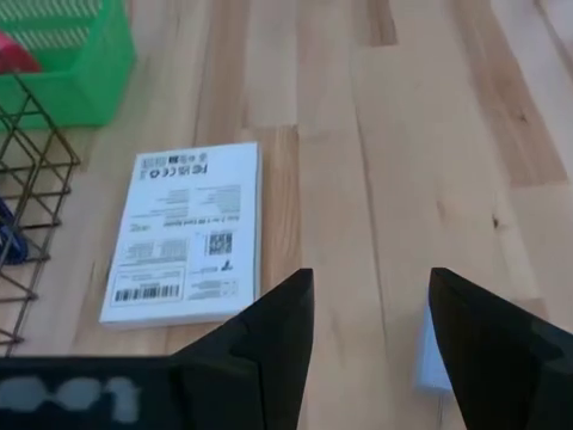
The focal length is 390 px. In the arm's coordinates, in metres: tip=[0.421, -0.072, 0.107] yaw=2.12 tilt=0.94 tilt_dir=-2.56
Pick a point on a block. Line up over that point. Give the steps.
Block: at (430, 357)
Where the gripper would land: (368, 375)
Gap right in the picture ≈ 0.029 m
Gap up in the picture ≈ 0.003 m
Picture right, in the arm's axes = (cos(yaw), sin(yaw)) = (cos(2.12), sin(2.12)) = (-0.522, 0.853)
Picture up, in the arm's axes = (-sin(yaw), cos(yaw)) = (-0.853, -0.522)
Move = gap right × picture right + gap up × picture up = 0.029 × (-0.522, 0.853) + 0.003 × (-0.853, -0.522) = (-0.018, 0.023) m
Goal = tip + move = (0.421, -0.072) + (-0.018, 0.023) = (0.403, -0.049) m
Length of the move = √((-0.018)² + 0.023²) = 0.029 m
Already lined up (within 0.02 m)? 0.029 ≥ 0.02, so no
